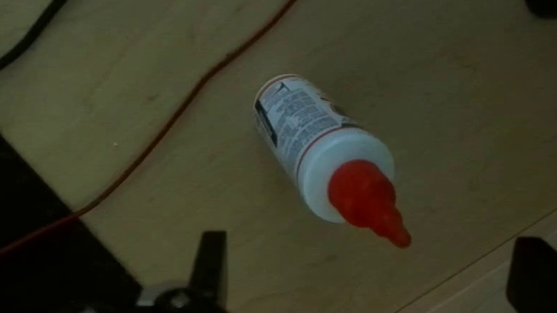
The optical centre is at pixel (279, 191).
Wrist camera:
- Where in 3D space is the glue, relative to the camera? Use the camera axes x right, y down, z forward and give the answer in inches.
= (0.9, -0.5, 8.0)
